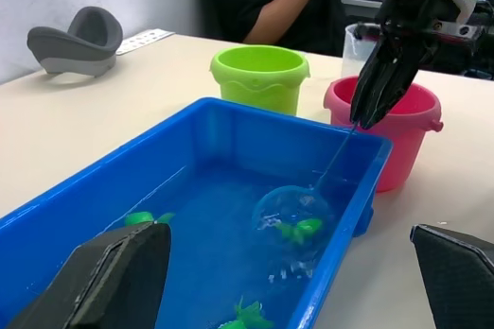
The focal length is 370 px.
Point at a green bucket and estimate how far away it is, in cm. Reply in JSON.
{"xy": [259, 77], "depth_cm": 40.9}
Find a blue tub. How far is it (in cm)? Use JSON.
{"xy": [202, 166], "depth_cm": 38.8}
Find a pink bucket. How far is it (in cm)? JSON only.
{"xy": [415, 115], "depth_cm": 32.7}
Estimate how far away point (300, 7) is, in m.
1.002
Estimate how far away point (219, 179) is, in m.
0.392
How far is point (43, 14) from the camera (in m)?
0.672
